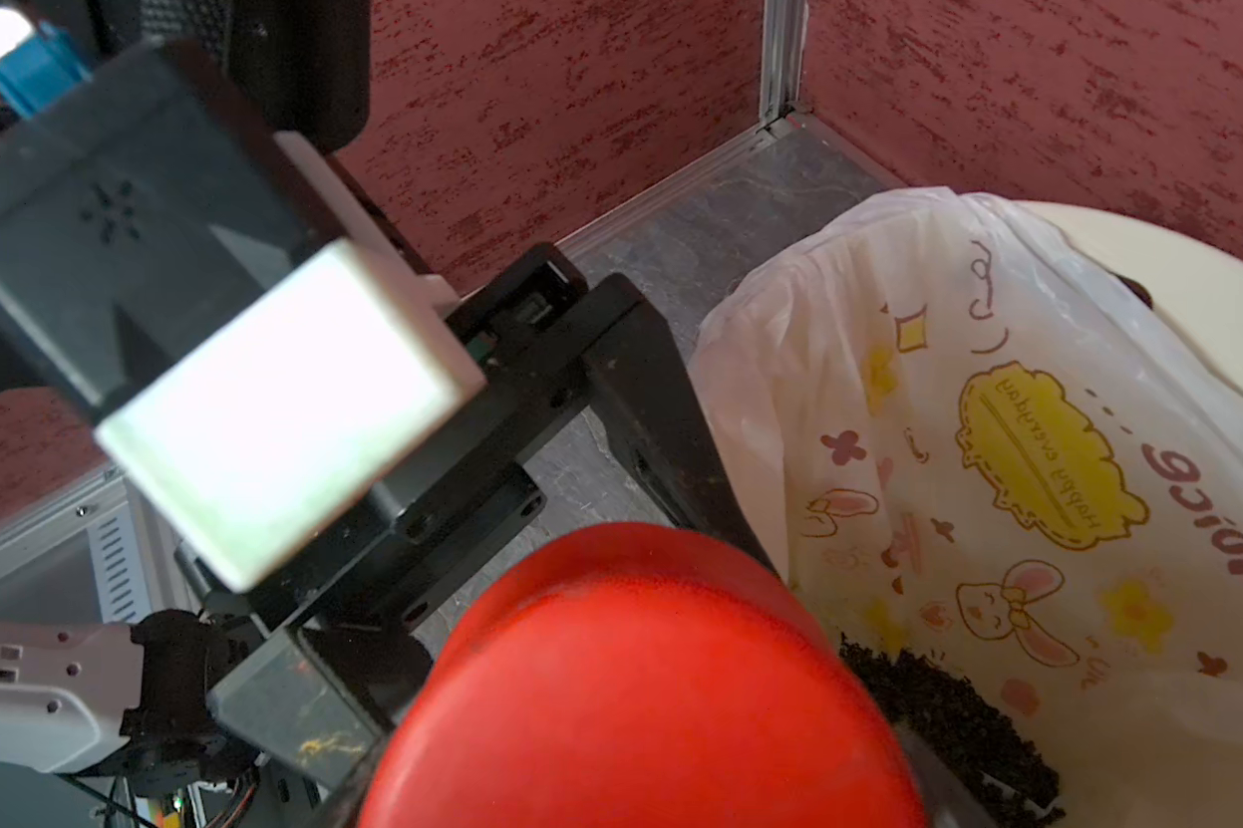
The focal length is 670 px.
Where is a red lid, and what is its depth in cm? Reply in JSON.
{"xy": [641, 823], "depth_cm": 6.8}
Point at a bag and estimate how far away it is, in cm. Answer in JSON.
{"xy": [1027, 507], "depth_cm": 35.7}
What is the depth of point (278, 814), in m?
0.473
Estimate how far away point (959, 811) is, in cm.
8.1
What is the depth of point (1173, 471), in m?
0.296
